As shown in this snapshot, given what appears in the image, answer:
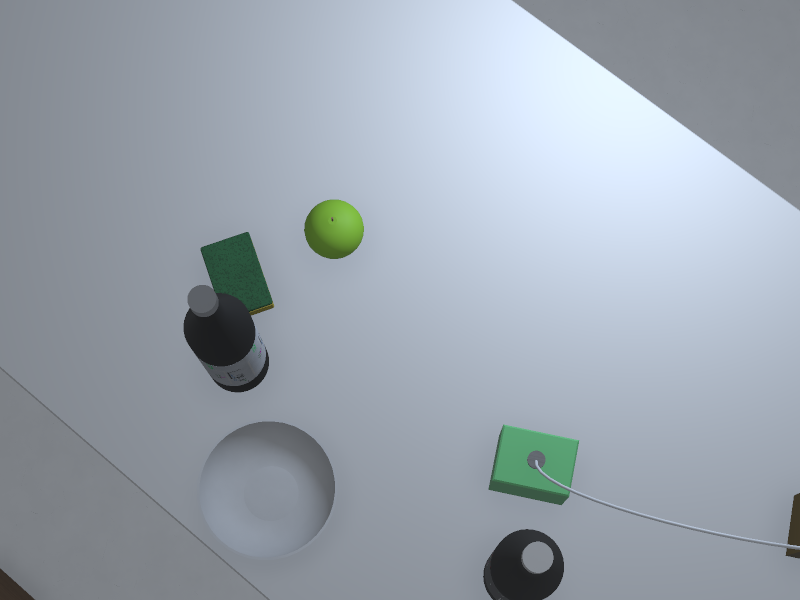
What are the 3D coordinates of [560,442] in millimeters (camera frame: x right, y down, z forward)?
(185, 164, 1546)

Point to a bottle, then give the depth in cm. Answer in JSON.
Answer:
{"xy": [524, 567], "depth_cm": 131.4}

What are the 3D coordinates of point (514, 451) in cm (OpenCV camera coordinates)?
(13.2, 17.5, 154.3)

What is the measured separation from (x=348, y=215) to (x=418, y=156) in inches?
5.83

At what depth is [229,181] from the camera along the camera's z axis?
1726 mm

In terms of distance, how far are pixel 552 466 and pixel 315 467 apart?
11.28 inches

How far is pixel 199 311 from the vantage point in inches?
53.91

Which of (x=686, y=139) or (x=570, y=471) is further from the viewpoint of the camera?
(x=686, y=139)

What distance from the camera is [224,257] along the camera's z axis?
167.2 centimetres

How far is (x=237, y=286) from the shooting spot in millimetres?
1662

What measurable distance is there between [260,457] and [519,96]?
0.576 metres

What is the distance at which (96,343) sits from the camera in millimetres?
1671

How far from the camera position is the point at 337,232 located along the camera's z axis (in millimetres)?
1637

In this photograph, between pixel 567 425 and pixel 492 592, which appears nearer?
pixel 492 592

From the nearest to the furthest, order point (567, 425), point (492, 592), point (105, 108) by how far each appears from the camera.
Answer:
point (492, 592) → point (567, 425) → point (105, 108)

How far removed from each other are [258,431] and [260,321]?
147 millimetres

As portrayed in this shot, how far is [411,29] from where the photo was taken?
70.06 inches

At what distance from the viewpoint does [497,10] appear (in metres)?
1.786
